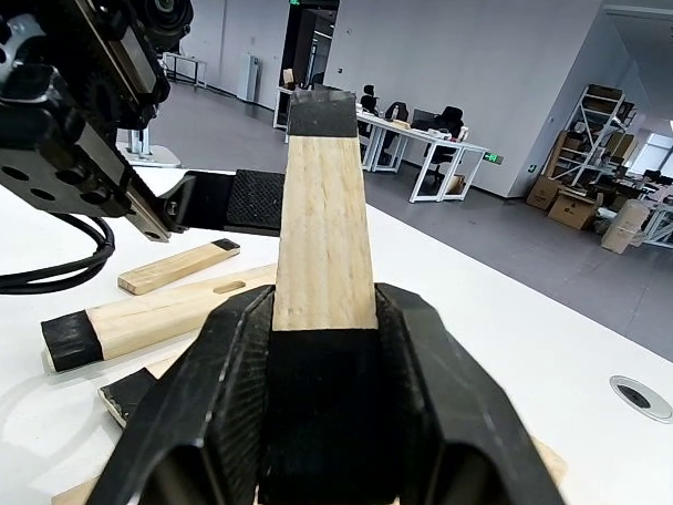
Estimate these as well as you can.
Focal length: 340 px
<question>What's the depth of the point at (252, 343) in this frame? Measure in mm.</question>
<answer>72 millimetres</answer>
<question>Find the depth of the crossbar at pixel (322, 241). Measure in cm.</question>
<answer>10.8 centimetres</answer>
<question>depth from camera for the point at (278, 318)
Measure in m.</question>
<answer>0.090 metres</answer>
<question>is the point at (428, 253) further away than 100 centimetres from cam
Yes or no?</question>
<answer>no</answer>
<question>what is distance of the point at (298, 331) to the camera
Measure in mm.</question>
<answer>87 millimetres</answer>
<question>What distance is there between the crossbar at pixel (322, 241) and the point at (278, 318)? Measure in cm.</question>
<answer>3.0 centimetres</answer>
